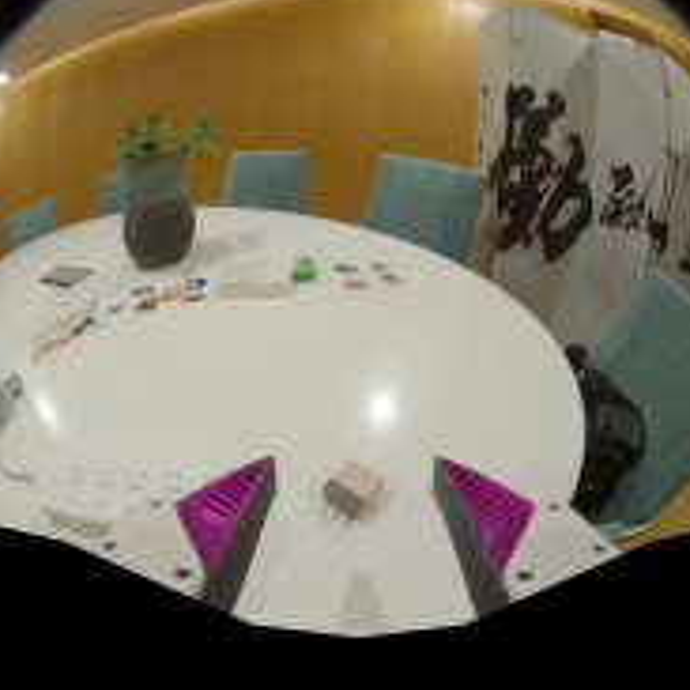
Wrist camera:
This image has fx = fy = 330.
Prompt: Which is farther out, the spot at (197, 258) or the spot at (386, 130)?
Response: The spot at (386, 130) sits farther back.

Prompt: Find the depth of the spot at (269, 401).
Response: About 39.2 centimetres.

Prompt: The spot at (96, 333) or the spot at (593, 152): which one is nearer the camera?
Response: The closer one is the spot at (96, 333).

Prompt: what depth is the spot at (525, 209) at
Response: Its depth is about 113.1 centimetres.

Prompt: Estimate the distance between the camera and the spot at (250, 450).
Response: Around 33.1 centimetres.

